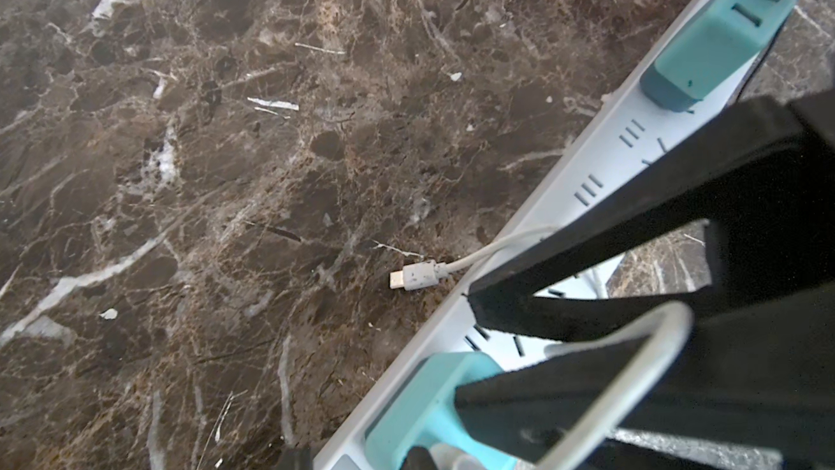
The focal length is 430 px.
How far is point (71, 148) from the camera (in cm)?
19.8
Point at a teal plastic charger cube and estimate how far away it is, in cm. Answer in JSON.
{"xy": [727, 33], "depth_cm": 17.6}
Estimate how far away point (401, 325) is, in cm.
19.7
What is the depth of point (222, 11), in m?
0.233
